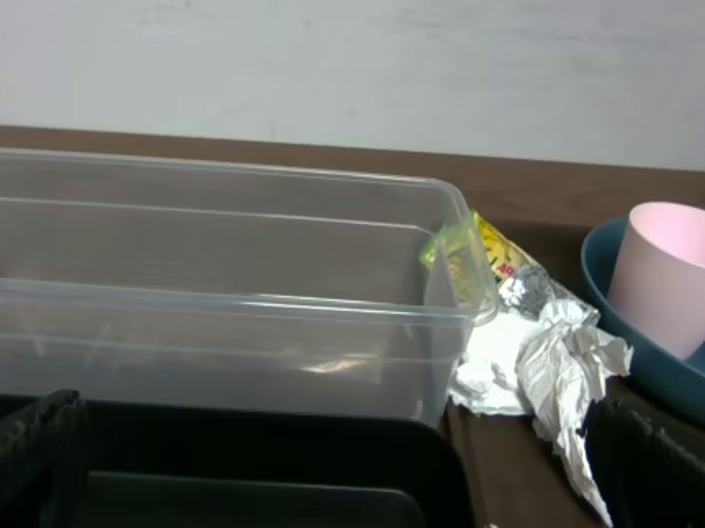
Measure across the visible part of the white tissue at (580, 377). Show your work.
Physical size ≈ 6.5 cm
Edges: (537, 432), (613, 337)
Size in pixels = √((613 − 537)² + (432 − 337)²) = 122 px
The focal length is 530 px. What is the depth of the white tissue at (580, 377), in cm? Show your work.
Depth = focal length × physical size / size in pixels = 530 × 6.5 / 122 = 28.2 cm
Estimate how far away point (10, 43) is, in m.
0.56
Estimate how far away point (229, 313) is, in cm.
21.9
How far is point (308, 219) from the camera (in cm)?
34.3
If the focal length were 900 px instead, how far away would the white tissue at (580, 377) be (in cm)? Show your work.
Depth = focal length × physical size / size in pixels = 900 × 6.5 / 122 = 48.0 cm
